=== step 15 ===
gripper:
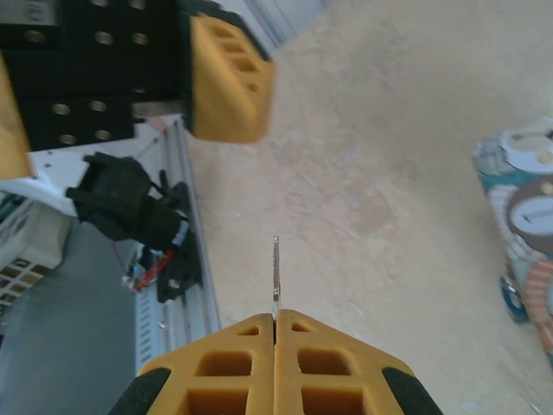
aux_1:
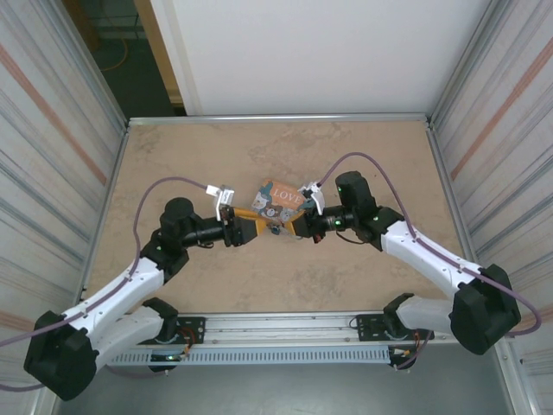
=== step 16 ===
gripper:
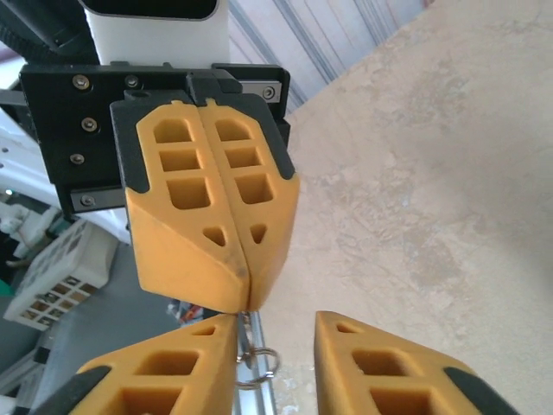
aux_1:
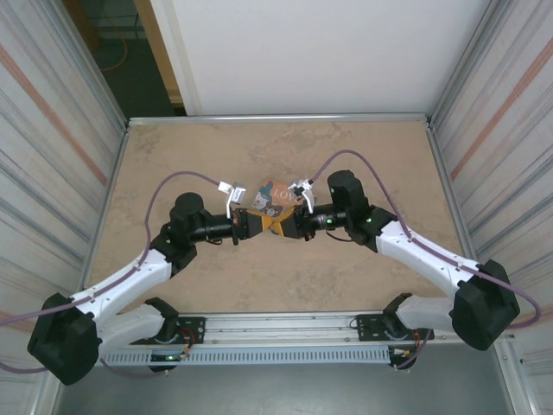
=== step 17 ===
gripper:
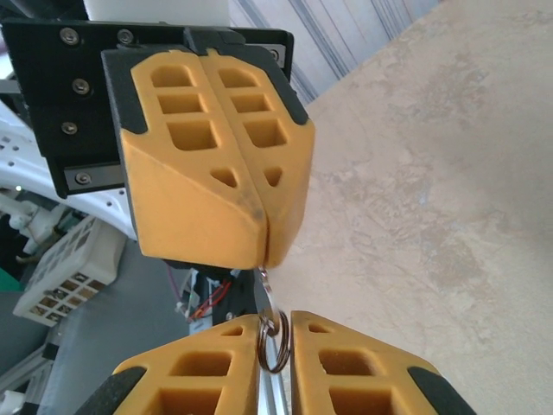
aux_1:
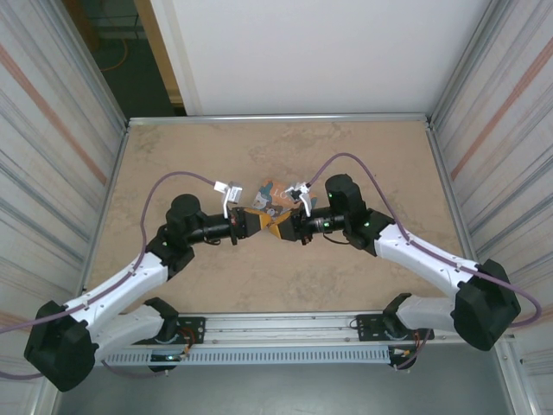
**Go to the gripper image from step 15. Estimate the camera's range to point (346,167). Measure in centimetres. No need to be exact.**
38

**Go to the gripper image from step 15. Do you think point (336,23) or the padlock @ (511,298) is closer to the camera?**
padlock @ (511,298)

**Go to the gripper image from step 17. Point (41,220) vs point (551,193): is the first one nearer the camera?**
No.

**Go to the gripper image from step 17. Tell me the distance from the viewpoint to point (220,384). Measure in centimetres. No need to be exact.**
6

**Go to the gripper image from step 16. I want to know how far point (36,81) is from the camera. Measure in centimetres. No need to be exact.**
11

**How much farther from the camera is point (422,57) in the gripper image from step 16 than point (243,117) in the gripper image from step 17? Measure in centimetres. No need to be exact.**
41

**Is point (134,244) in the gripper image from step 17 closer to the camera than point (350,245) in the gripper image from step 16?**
No.

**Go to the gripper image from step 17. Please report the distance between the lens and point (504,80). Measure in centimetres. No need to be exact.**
38

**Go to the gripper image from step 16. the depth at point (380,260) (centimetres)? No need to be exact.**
35

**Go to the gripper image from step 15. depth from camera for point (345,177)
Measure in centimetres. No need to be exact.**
37

